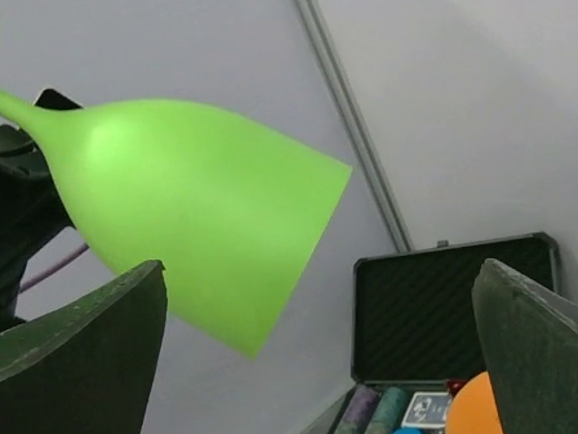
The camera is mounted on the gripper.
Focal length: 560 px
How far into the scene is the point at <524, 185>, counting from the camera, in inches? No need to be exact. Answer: Roughly 31 inches
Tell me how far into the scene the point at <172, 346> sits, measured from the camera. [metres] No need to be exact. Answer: Roughly 0.89 metres
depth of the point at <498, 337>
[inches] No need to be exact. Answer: Roughly 5 inches
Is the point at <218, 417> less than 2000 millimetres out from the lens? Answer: Yes
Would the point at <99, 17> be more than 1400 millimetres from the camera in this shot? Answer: No
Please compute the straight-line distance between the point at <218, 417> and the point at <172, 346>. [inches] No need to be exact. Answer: Roughly 6 inches
